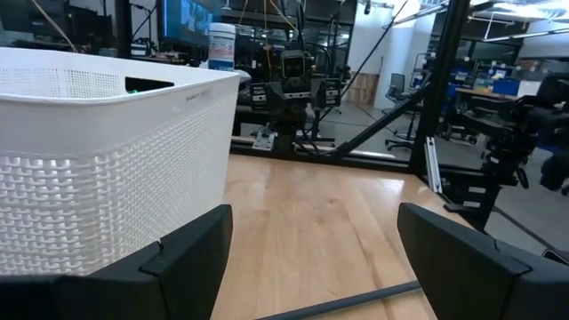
Prompt: Where does the white bin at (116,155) sit, left or right, with respect to the gripper?
Response: Going by the photo, left.

